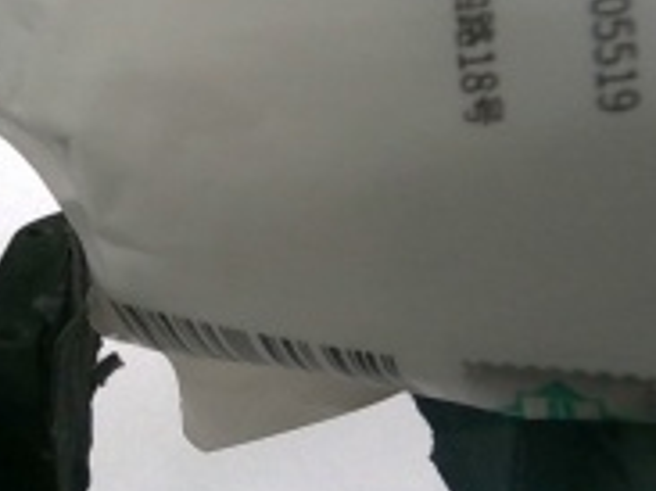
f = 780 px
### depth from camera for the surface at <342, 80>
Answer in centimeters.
6.5 centimeters

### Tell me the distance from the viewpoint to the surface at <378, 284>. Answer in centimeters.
7.0 centimeters

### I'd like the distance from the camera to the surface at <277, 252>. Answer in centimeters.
7.2 centimeters

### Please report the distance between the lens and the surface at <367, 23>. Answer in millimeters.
64 millimeters

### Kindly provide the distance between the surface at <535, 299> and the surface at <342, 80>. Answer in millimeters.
24 millimeters

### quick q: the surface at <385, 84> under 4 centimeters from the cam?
nope

